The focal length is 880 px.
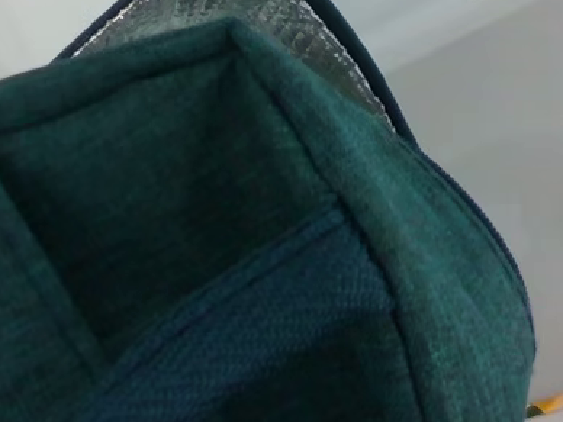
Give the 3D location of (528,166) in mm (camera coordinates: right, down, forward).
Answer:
(420, -78, 1555)

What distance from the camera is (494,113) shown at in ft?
5.06

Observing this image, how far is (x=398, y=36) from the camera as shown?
1.33 meters

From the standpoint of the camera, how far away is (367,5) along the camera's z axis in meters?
1.10

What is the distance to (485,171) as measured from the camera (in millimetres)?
1574

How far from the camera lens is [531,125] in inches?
60.37

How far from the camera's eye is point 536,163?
1551mm

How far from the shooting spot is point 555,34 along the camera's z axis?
1.48 meters

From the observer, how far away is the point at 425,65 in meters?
1.54

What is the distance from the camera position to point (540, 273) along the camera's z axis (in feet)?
5.27
